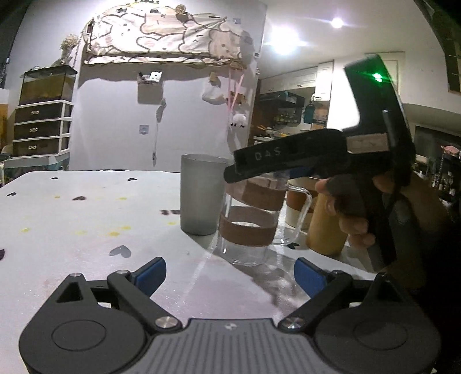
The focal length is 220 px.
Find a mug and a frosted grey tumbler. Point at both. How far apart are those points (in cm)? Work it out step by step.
Mug: at (253, 201), depth ~ 23.1 cm
Frosted grey tumbler: at (202, 172), depth ~ 27.6 cm
Offset in the image plane ~ 7.3 cm
Depth offset = 27.6 - 23.1 = 4.5 cm
Straight-line distance = sqrt(offset in the image plane**2 + depth offset**2) = sqrt(7.3**2 + 4.5**2) = 8.6 cm
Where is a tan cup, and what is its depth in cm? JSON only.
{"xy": [325, 238], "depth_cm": 30.3}
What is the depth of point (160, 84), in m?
1.03
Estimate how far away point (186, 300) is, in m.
0.19
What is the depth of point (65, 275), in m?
0.17
